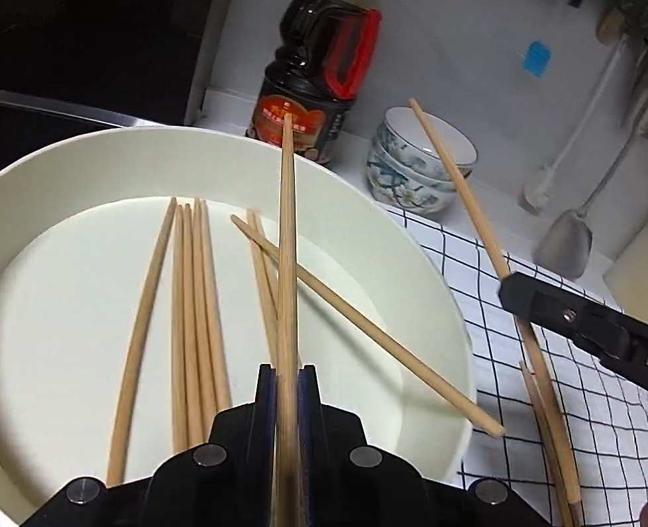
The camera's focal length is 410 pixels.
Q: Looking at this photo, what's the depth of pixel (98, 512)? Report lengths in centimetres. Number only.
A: 5.6
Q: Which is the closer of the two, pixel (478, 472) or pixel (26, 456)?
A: pixel (26, 456)
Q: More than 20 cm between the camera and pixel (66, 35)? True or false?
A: true
